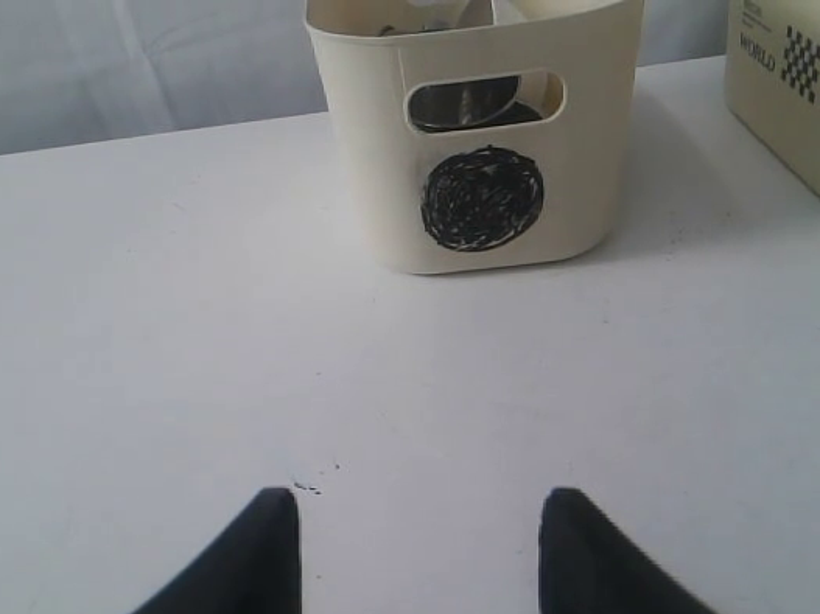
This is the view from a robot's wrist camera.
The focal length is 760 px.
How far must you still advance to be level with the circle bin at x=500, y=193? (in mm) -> 307 mm.
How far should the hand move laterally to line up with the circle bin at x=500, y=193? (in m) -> Roughly 0.046 m to the right.
